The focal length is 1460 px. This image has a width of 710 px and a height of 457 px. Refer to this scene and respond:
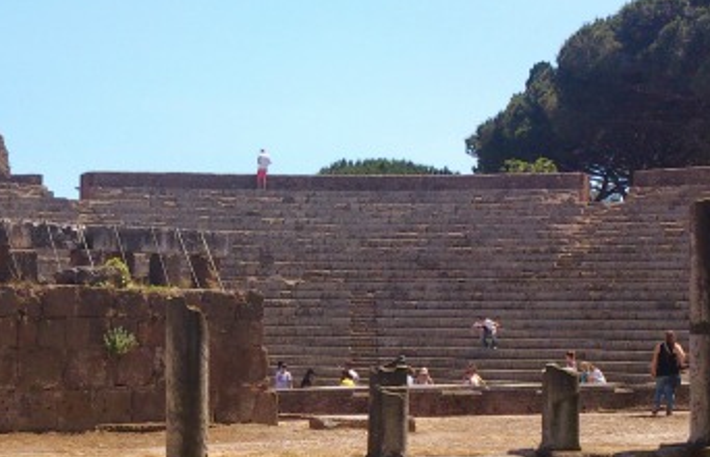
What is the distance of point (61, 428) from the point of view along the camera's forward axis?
1811 centimetres

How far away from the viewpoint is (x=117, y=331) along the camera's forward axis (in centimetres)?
1868

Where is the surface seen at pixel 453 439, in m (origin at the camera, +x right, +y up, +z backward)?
(1.19, -2.55, -17.66)

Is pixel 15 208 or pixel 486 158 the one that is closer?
pixel 15 208

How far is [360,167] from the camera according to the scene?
65.1 meters

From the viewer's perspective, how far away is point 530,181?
37.5 metres

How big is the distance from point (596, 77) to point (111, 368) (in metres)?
34.6

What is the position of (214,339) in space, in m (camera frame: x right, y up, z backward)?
(-1.90, -1.51, -19.72)

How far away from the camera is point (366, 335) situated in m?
28.9

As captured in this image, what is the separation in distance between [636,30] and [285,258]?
74.0ft

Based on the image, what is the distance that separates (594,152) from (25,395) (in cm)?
3747

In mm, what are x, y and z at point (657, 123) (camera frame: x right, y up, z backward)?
(10039, 3466, -49893)

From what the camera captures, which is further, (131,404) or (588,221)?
(588,221)

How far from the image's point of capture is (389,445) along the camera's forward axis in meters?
13.1

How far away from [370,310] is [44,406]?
12649mm

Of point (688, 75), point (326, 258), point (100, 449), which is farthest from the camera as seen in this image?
point (688, 75)

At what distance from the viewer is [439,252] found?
1301 inches

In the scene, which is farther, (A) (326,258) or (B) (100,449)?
(A) (326,258)

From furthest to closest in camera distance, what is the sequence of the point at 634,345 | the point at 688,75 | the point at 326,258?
the point at 688,75 > the point at 326,258 > the point at 634,345

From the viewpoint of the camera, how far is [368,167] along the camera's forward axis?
64.9 metres

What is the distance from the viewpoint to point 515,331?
28860 millimetres

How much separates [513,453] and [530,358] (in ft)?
42.9

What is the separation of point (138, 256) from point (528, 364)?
8.34 metres
